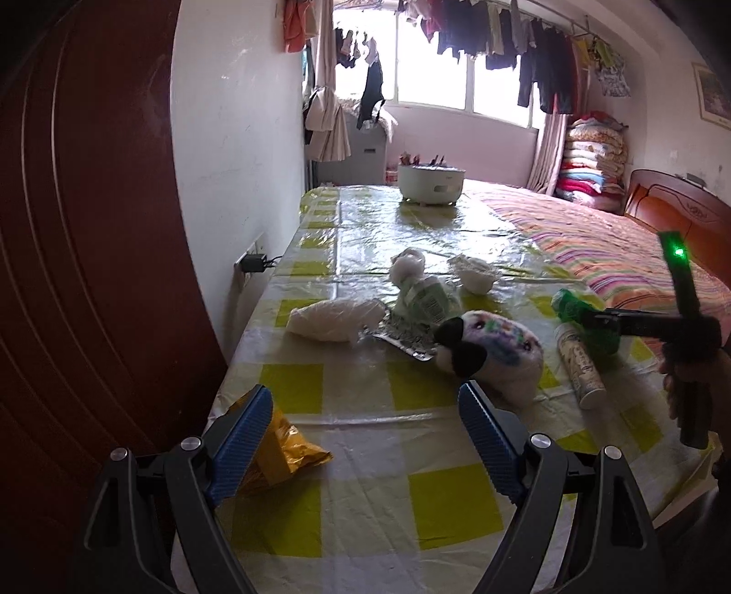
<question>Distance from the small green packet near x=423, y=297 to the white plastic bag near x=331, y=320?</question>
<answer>About 0.091 m.</answer>
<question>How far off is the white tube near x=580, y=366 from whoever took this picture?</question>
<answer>Roughly 0.208 m.</answer>
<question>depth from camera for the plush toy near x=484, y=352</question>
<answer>Somewhere near 0.203 m.</answer>
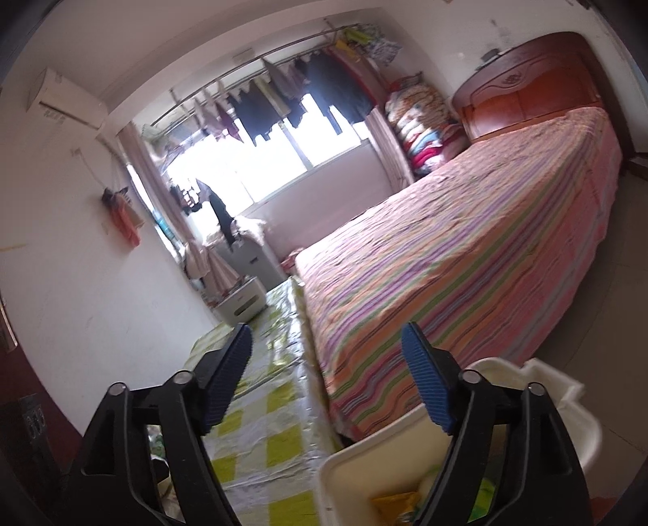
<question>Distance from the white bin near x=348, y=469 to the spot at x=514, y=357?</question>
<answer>About 0.456 m.</answer>
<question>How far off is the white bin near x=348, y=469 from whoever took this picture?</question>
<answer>Roughly 0.178 m.</answer>
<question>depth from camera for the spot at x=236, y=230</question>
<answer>Somewhere near 2.057 m.</answer>
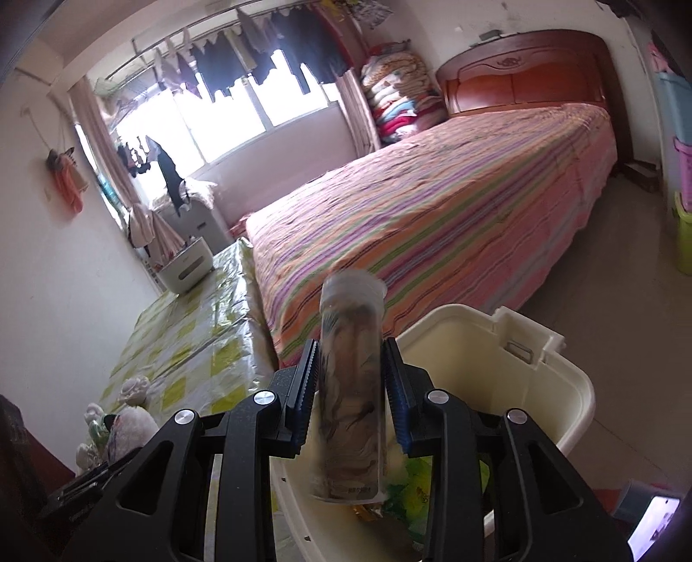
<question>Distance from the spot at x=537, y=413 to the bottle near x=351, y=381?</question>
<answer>About 0.169 m.</answer>
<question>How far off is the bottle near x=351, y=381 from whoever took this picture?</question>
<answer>Roughly 0.097 m.</answer>
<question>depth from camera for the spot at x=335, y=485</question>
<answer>Somewhere near 0.074 m.</answer>
